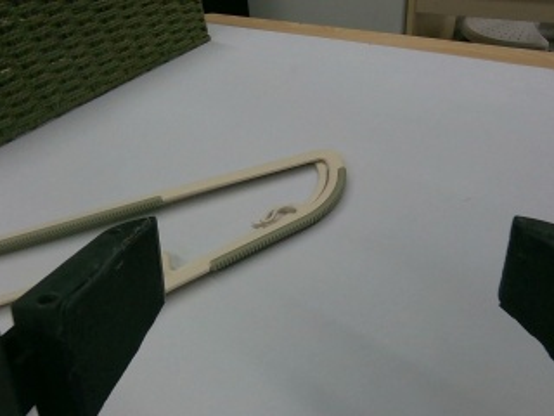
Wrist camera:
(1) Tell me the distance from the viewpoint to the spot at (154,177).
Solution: 31.3 cm
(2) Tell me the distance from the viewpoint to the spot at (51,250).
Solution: 26.7 cm
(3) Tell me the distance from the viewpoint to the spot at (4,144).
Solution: 39.0 cm
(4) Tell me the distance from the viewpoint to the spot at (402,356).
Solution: 17.5 cm
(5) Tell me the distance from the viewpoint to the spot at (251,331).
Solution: 19.7 cm
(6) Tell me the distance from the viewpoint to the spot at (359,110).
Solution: 34.6 cm
